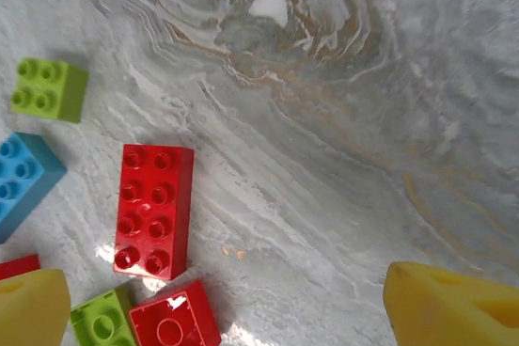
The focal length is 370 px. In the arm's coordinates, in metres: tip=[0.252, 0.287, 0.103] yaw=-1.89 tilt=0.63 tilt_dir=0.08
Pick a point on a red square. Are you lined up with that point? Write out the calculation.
Red square: at (155, 196)
Spot straight below the gripper: (275, 239)
Error right in the picture ≈ -0.055 m
Error up in the picture ≈ 0.022 m
Picture right, in the arm's axes = (cos(yaw), sin(yaw)) = (cos(-1.89), sin(-1.89)) = (-0.314, -0.949)
Picture up, in the arm's axes = (-sin(yaw), cos(yaw)) = (0.949, -0.314)
Move = error right × picture right + error up × picture up = -0.055 × (-0.314, -0.949) + 0.022 × (0.949, -0.314) = (0.038, 0.045) m
New position = tip + move = (0.252, 0.287) + (0.038, 0.045) = (0.290, 0.332) m
Distance to move = √(0.038² + 0.045²) = 0.059 m
Lined up (within 0.02 m)? 0.059 ≥ 0.02, so no
